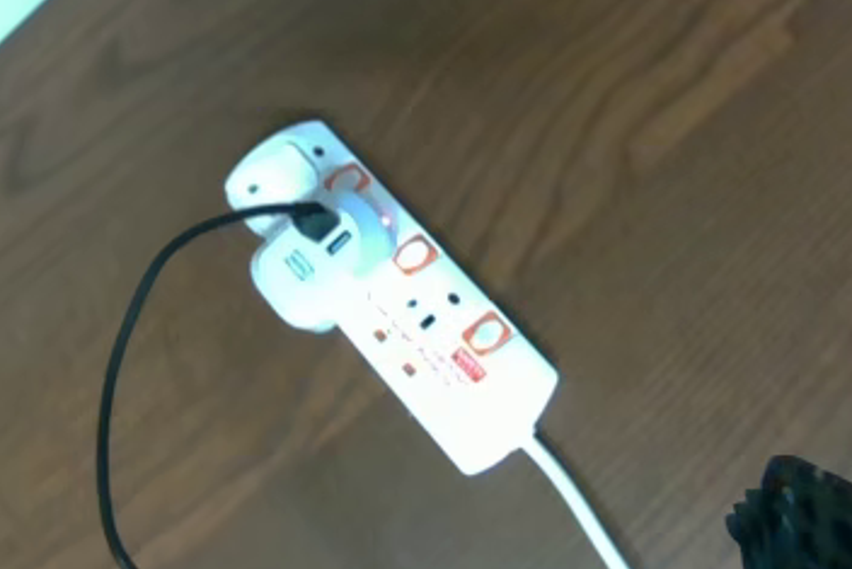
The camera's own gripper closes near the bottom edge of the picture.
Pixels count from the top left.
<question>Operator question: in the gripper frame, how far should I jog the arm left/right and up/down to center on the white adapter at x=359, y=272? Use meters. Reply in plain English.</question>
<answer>Aligning the claw with the white adapter at x=359, y=272 in gripper coordinates takes 0.014 m to the right and 0.088 m down.</answer>
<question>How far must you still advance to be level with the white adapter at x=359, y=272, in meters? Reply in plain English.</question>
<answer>The along-axis distance from the fingertips to the white adapter at x=359, y=272 works out to 0.271 m.</answer>
